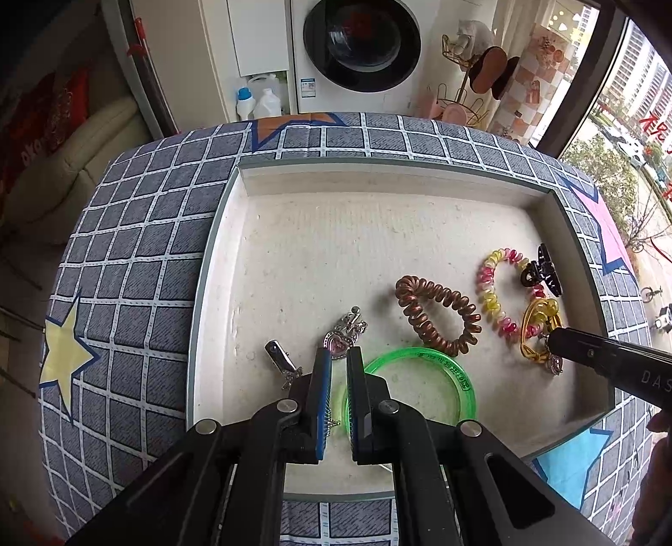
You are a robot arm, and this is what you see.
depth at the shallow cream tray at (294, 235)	190 millimetres
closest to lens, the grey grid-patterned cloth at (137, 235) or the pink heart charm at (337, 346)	the pink heart charm
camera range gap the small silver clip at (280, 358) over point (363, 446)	79 millimetres
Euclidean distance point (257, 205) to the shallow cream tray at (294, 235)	46 millimetres
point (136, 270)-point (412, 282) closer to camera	point (412, 282)
